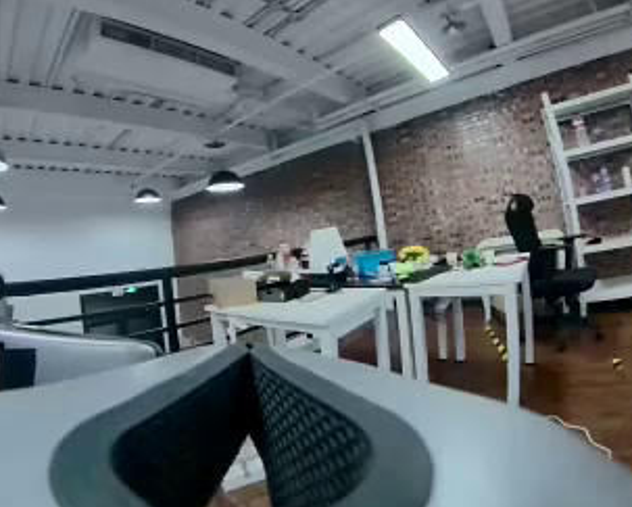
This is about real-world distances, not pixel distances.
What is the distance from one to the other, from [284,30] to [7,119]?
3930 millimetres

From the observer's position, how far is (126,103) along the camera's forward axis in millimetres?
3106

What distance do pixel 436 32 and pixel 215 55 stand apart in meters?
2.358

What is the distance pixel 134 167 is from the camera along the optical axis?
500.0cm

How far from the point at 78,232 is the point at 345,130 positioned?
571.6 centimetres

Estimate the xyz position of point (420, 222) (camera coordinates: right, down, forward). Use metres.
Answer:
(1.333, -0.370, 4.017)

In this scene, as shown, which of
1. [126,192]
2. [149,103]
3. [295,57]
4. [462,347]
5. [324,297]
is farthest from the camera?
[126,192]

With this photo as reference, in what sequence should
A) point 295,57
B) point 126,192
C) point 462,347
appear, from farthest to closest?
1. point 126,192
2. point 295,57
3. point 462,347

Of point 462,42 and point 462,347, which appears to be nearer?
point 462,347

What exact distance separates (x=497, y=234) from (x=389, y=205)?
1.397 meters

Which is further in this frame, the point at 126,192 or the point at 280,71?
the point at 126,192

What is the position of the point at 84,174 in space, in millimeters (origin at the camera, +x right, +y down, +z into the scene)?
(-4998, -1569, 5514)

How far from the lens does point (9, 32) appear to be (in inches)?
55.69

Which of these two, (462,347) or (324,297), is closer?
(324,297)

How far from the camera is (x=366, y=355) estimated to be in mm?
2831

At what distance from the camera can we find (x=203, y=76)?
8.088 feet

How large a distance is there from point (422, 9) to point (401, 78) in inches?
57.61

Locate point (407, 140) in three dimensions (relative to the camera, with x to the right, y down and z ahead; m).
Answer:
(1.235, -1.423, 3.937)

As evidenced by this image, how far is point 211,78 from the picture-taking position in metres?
2.539

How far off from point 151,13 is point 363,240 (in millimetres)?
3523

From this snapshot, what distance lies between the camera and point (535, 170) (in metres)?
3.145

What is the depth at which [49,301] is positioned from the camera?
5.098m

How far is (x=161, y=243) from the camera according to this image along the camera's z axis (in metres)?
6.937
